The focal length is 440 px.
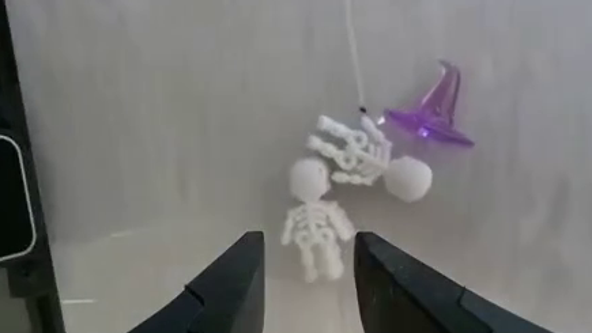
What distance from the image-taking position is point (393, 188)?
12.1 cm

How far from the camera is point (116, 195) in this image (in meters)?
0.151

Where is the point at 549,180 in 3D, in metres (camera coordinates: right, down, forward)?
(0.065, 0.004, 0.117)

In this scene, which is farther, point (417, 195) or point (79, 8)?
point (79, 8)

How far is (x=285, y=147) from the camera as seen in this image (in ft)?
0.442

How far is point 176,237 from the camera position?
5.73 inches

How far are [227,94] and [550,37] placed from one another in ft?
0.291

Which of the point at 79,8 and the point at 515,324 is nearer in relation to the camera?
the point at 515,324

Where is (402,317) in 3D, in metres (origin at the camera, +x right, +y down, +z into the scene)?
(0.019, 0.027, 0.079)

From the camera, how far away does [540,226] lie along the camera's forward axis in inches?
4.62

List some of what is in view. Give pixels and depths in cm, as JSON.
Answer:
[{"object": "purple witch hat", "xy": [430, 114], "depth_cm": 12.3}]

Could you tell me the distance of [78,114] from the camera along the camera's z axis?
15.4 centimetres

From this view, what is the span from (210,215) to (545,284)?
0.317 ft

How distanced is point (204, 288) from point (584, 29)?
10.9 centimetres

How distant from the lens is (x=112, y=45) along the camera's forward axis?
149mm

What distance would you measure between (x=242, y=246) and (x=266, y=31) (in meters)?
0.070

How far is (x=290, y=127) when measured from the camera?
0.440 ft

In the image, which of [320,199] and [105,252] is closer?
[320,199]
